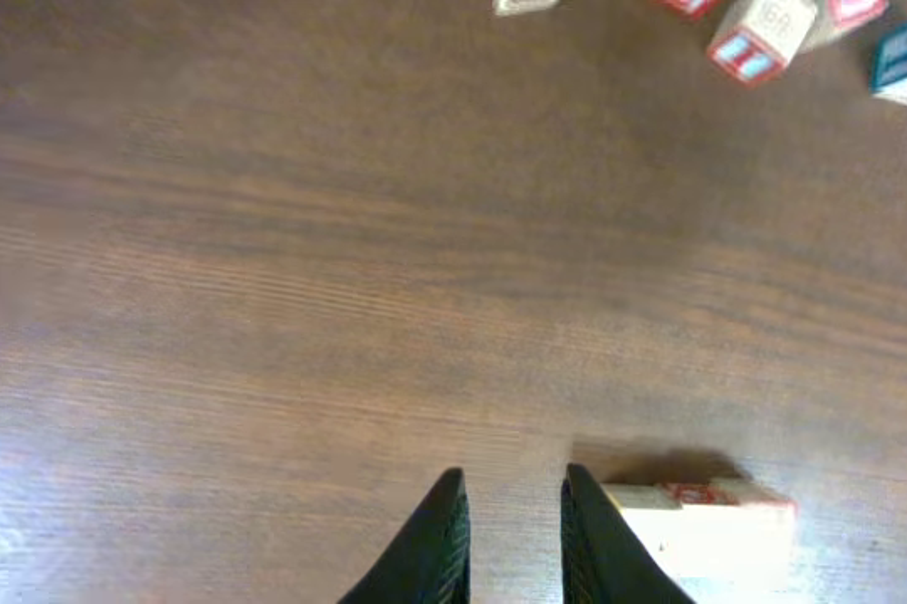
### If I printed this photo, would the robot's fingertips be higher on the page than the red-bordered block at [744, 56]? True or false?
False

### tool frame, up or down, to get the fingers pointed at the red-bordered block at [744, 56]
Up

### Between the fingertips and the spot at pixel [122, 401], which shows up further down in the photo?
The fingertips

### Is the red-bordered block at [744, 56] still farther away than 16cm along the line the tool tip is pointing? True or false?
True

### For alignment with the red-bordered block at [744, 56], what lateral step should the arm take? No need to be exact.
0.11m to the right

